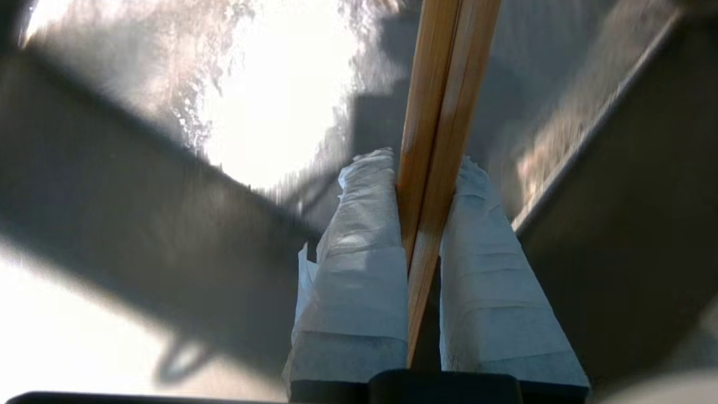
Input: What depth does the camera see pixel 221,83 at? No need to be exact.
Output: 39 cm
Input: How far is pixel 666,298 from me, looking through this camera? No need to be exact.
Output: 26 cm
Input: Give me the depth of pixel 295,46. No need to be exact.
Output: 39 cm
